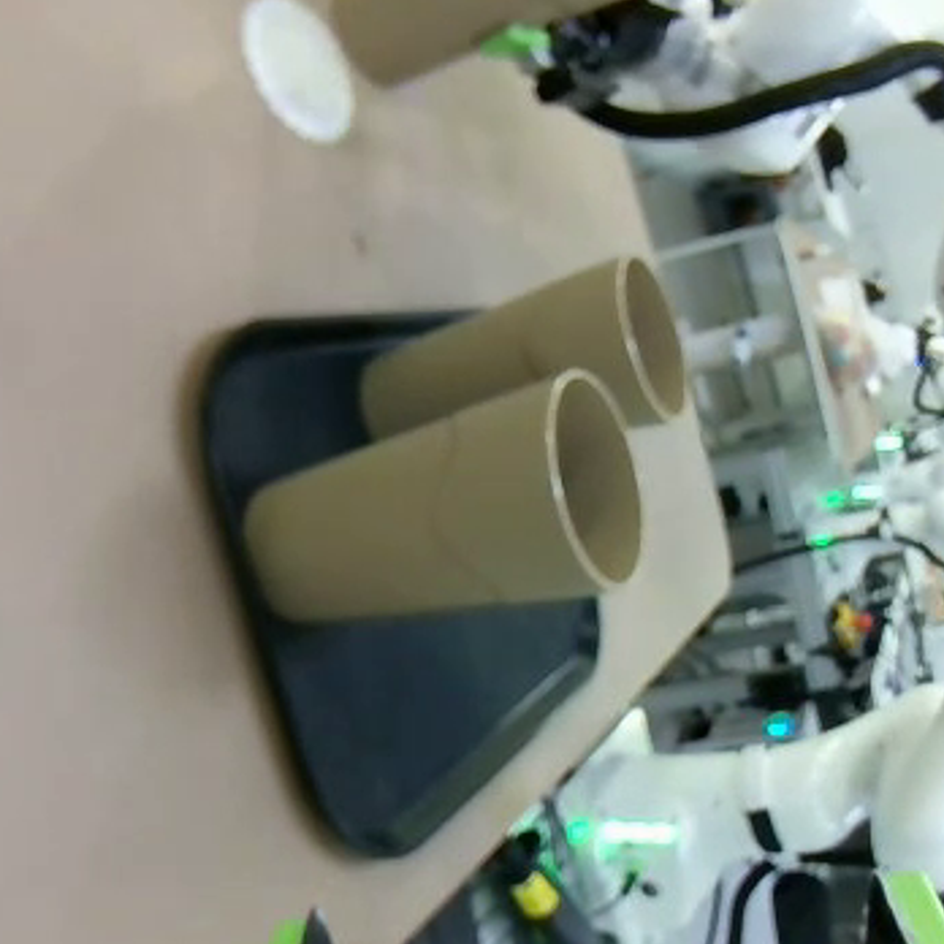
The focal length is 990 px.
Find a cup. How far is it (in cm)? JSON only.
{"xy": [508, 500], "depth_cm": 34.5}
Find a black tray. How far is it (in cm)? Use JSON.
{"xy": [405, 709], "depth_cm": 50.6}
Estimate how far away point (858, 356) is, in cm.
203.2
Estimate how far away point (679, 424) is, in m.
1.007
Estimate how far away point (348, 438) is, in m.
0.502
